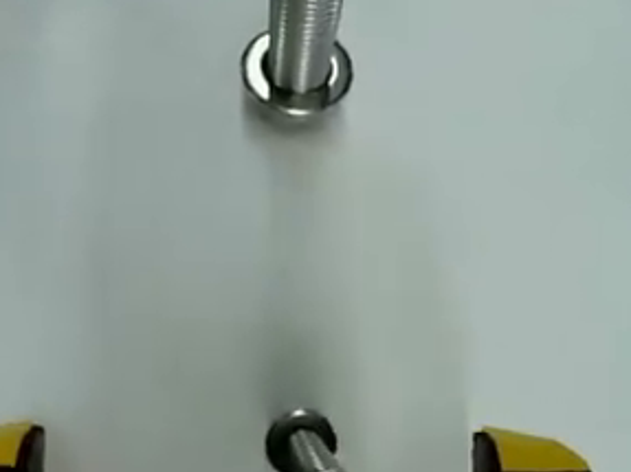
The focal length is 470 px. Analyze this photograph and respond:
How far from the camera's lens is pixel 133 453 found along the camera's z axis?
12.2 centimetres

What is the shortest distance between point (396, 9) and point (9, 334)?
191 mm

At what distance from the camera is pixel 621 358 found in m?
0.15

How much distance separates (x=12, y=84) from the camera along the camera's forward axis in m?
0.15

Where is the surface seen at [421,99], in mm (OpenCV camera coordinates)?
(40, -50, 165)

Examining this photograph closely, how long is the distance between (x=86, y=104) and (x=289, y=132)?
2.95 inches

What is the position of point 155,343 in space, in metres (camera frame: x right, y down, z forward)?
(-0.048, 0.033, 0.132)

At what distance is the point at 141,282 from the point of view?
13.7cm

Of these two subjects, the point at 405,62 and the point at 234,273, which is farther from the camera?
the point at 405,62

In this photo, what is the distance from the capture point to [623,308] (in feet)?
0.50

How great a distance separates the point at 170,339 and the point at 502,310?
108 millimetres

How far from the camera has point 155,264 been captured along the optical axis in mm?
138

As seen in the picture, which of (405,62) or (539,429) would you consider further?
(405,62)

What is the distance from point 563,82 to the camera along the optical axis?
17.8 centimetres

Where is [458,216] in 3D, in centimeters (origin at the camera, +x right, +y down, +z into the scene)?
(4.9, -0.7, 15.4)

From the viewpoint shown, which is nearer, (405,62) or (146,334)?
(146,334)

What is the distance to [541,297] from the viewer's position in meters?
0.15

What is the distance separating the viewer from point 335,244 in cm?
14.7

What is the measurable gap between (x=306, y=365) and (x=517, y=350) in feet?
0.24

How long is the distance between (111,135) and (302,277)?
82 mm
